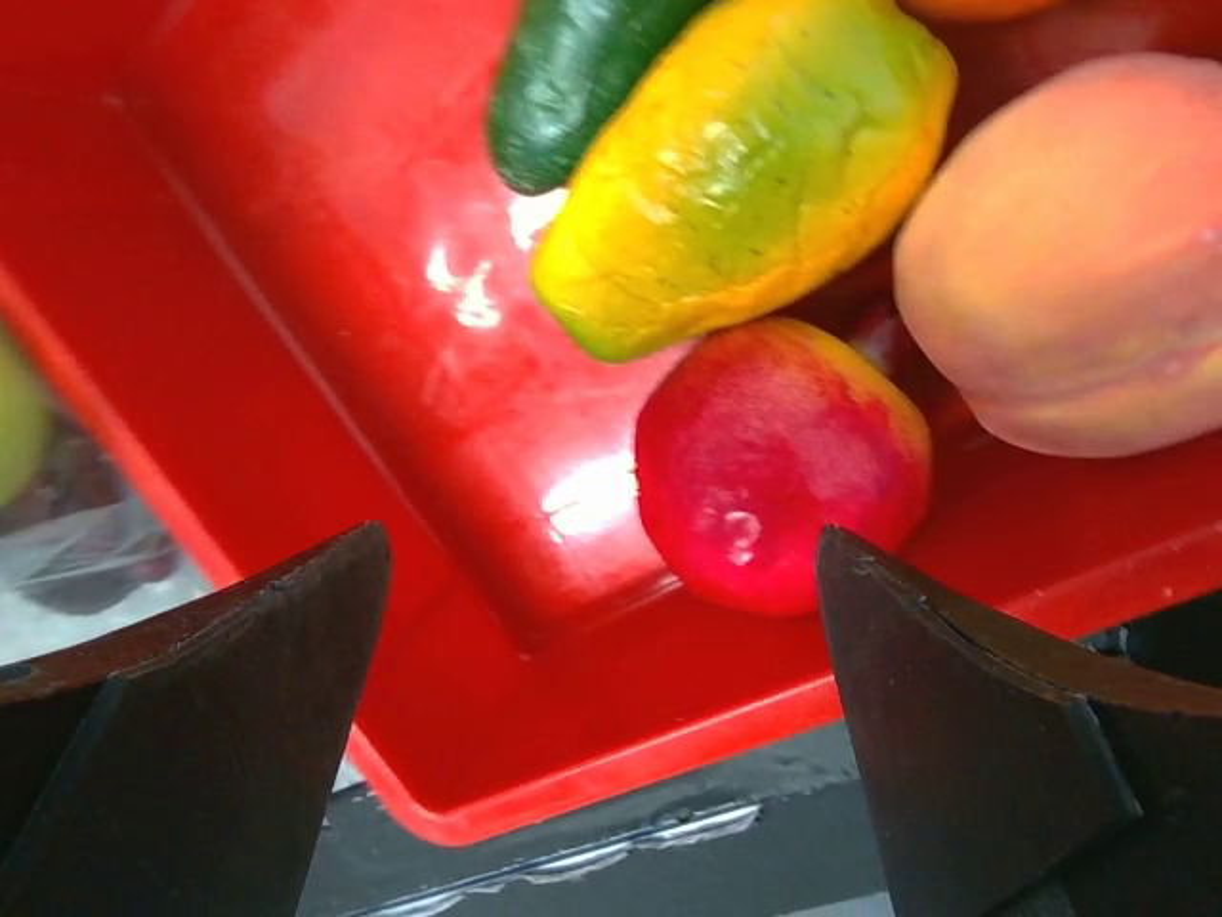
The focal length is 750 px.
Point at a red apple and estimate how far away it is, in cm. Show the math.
Location: (779, 465)
Edge pixels: (672, 571), (875, 368)
Size in the image = sqrt((875 - 672)^2 + (571 - 368)^2) = 287 px
Real size: about 7.0 cm
Distance from the camera = focal length * real size / size in the image = 750 * 7.0 / 287 = 18.3 cm
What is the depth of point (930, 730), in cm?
9.5
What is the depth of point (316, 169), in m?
0.247
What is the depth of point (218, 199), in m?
0.261
